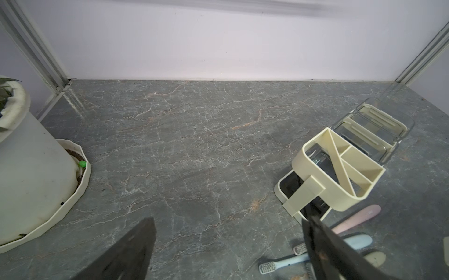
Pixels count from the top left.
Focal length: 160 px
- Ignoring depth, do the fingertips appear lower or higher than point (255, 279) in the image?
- Higher
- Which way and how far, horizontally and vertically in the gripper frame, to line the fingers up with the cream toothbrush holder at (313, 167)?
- Right 11 centimeters / down 3 centimeters
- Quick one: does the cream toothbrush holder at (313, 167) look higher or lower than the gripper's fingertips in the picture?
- Higher
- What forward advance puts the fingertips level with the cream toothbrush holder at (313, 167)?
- About 9 centimeters
